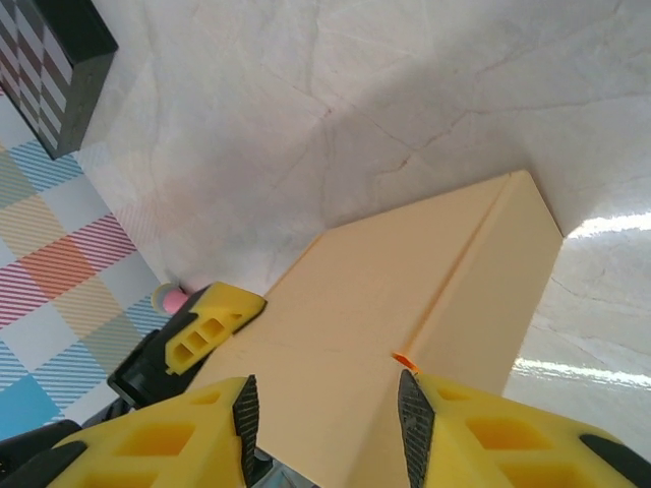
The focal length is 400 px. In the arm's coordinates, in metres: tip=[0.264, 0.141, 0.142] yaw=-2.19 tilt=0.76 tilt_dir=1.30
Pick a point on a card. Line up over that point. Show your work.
Card: at (407, 306)
Spot straight below the gripper: (494, 217)
Gap right in the picture: about -0.007 m
Gap up in the picture: about -0.016 m
Picture right, in the arm's axes = (cos(yaw), sin(yaw)) = (cos(-2.19), sin(-2.19)) = (-0.580, -0.814)
Picture up, in the arm's axes = (-sin(yaw), cos(yaw)) = (0.814, -0.580)
Move = gap right * picture right + gap up * picture up = -0.007 * (-0.580, -0.814) + (-0.016) * (0.814, -0.580) = (-0.009, 0.015) m
New position = tip + move = (0.264, 0.141) + (-0.009, 0.015) = (0.255, 0.156) m
Length of the move = sqrt((-0.009)^2 + 0.015^2) = 0.017 m
Lined up before the move (within 0.02 m)? 0.017 < 0.02, so yes
